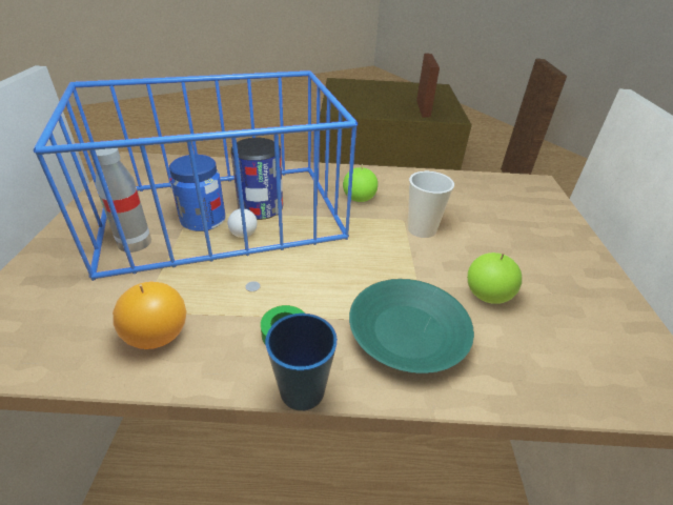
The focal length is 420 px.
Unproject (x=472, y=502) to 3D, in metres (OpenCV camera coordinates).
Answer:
(0.318, 0.582, 0.972)

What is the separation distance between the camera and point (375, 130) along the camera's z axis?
6.390 ft

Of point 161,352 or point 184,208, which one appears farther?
point 184,208

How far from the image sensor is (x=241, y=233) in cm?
60.5

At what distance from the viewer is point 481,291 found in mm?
516

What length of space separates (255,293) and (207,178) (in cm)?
18.2

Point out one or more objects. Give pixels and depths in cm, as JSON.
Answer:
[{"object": "can", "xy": [258, 176], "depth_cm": 61.4}, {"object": "jar", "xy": [188, 193], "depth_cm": 58.7}, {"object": "cup", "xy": [427, 202], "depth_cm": 59.9}, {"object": "plate", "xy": [411, 325], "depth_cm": 50.0}]

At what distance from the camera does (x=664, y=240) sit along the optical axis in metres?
0.61

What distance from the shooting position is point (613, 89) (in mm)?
2244

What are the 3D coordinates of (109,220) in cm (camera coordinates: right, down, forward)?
(-30.5, -4.3, 56.1)

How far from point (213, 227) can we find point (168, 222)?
7.8 cm

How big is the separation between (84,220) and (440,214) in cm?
49.0

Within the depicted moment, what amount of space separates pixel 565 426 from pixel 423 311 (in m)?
0.19

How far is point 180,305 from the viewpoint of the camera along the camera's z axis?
451 millimetres

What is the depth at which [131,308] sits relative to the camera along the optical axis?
0.42m

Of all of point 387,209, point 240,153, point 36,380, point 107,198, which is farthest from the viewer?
point 387,209

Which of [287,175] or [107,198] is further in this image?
[287,175]

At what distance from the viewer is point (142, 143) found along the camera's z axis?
45.6 cm
